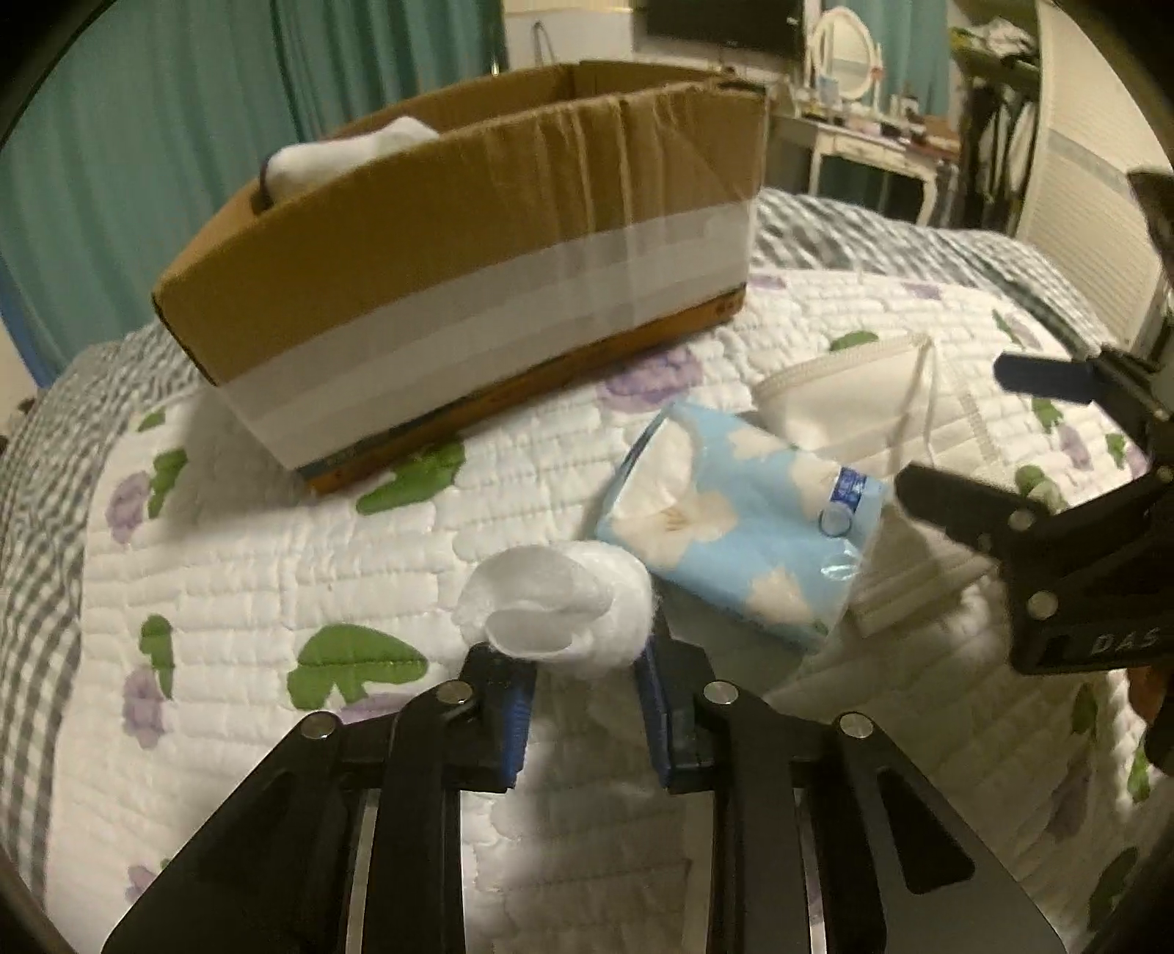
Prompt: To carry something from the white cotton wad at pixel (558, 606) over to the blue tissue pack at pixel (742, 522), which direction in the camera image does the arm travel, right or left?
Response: right

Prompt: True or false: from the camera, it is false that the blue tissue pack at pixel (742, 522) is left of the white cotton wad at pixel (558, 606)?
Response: true

